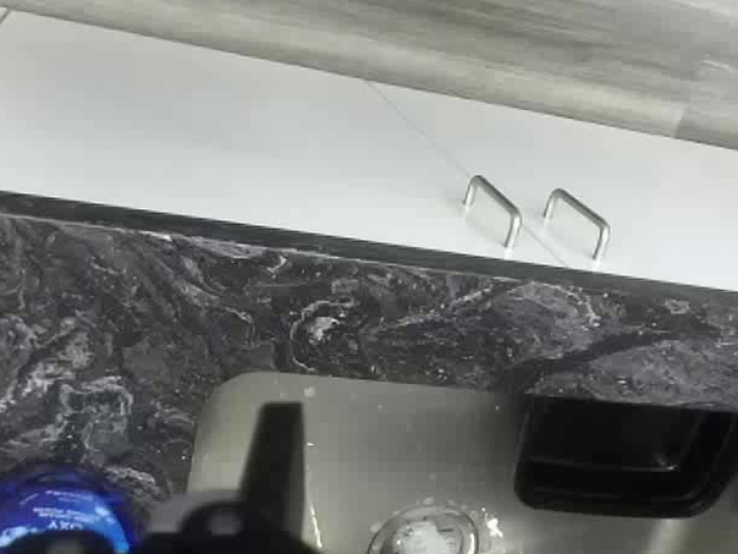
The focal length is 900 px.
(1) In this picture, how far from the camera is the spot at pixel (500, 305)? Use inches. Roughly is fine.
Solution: ~24 in
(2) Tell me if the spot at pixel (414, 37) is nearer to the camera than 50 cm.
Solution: no
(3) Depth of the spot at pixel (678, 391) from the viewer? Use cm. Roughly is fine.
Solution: ~69 cm
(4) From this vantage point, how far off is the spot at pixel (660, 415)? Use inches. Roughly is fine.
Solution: ~34 in
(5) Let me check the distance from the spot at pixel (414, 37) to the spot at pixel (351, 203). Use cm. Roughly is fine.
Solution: ~33 cm
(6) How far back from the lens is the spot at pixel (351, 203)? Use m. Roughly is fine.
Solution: ~0.63 m
